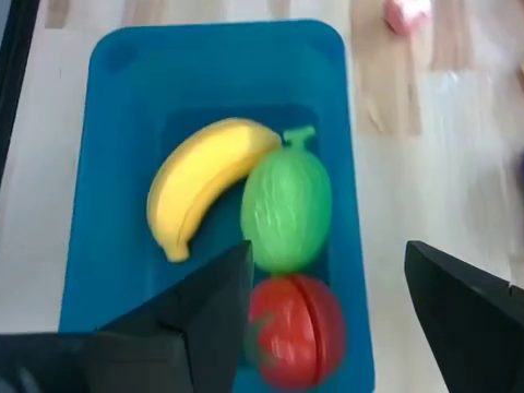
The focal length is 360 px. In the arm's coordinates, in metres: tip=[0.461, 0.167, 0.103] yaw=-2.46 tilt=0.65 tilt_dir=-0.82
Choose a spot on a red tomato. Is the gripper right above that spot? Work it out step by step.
Red tomato: at (298, 325)
Going straight down, the gripper lands at: (333, 272)
Error right in the picture ≈ -0.015 m
Error up in the picture ≈ -0.024 m
Picture right, in the arm's axes = (cos(yaw), sin(yaw)) = (cos(-2.46), sin(-2.46)) = (-0.777, -0.630)
Picture up, in the arm's axes = (-sin(yaw), cos(yaw)) = (0.630, -0.777)
Move = error right × picture right + error up × picture up = -0.015 × (-0.777, -0.630) + (-0.024) × (0.630, -0.777) = (-0.003, 0.028) m
Target = tip + move = (0.461, 0.167) + (-0.003, 0.028) = (0.458, 0.195) m
Length of the move = √((-0.003)² + 0.028²) = 0.028 m
Lined up (within 0.02 m)? 0.028 ≥ 0.02, so no
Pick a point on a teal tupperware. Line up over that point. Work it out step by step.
Teal tupperware: at (121, 130)
Going straight down, the gripper lands at: (333, 272)
Error right in the picture ≈ -0.113 m
Error up in the picture ≈ 0.075 m
Picture right, in the arm's axes = (cos(yaw), sin(yaw)) = (cos(-2.46), sin(-2.46)) = (-0.777, -0.630)
Picture up, in the arm's axes = (-sin(yaw), cos(yaw)) = (0.630, -0.777)
Move = error right × picture right + error up × picture up = -0.113 × (-0.777, -0.630) + 0.075 × (0.630, -0.777) = (0.135, 0.013) m
Target = tip + move = (0.461, 0.167) + (0.135, 0.013) = (0.596, 0.180) m
Length of the move = √(0.135² + 0.013²) = 0.136 m
Already lined up (within 0.02 m)? 0.136 ≥ 0.02, so no
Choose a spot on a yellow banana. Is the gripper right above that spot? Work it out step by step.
Yellow banana: at (203, 179)
Going straight down, the gripper lands at: (333, 272)
Error right in the picture ≈ -0.068 m
Error up in the picture ≈ 0.049 m
Picture right, in the arm's axes = (cos(yaw), sin(yaw)) = (cos(-2.46), sin(-2.46)) = (-0.777, -0.630)
Picture up, in the arm's axes = (-sin(yaw), cos(yaw)) = (0.630, -0.777)
Move = error right × picture right + error up × picture up = -0.068 × (-0.777, -0.630) + 0.049 × (0.630, -0.777) = (0.084, 0.005) m
Target = tip + move = (0.461, 0.167) + (0.084, 0.005) = (0.545, 0.172) m
Length of the move = √(0.084² + 0.005²) = 0.084 m
Lined up (within 0.02 m)? 0.084 ≥ 0.02, so no
